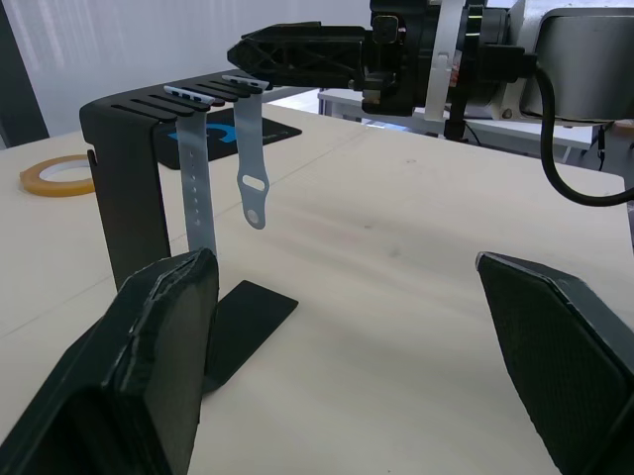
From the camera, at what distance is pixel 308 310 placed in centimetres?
30.9

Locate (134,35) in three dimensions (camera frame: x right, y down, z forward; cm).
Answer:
(-38.8, -44.0, 83.6)

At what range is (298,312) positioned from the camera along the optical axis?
0.307m

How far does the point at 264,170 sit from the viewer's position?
0.229m

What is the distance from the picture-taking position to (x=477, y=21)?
7.16 inches

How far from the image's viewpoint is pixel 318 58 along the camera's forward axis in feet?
0.655

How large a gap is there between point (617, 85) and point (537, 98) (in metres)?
0.033

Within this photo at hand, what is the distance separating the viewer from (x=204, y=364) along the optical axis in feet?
0.267

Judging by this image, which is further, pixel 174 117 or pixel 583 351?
pixel 174 117

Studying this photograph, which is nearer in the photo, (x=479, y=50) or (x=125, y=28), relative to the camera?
(x=479, y=50)

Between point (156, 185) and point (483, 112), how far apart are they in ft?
0.565

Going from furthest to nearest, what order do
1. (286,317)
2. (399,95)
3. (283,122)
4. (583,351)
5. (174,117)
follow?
(283,122)
(286,317)
(399,95)
(174,117)
(583,351)

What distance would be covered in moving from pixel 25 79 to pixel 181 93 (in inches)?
28.45

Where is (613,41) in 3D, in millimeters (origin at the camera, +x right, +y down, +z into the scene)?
(134, -88, 170)

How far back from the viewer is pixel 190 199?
0.201 meters

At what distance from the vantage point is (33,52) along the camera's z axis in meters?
0.707

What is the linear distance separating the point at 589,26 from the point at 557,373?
175 millimetres

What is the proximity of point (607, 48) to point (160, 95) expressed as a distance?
203mm

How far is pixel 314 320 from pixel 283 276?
0.195ft

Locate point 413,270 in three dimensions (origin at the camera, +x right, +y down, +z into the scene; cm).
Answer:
(9.2, 3.0, 35.7)

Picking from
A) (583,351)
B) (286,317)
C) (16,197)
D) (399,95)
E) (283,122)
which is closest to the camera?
(583,351)

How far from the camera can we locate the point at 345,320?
300 mm

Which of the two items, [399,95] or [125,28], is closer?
[399,95]
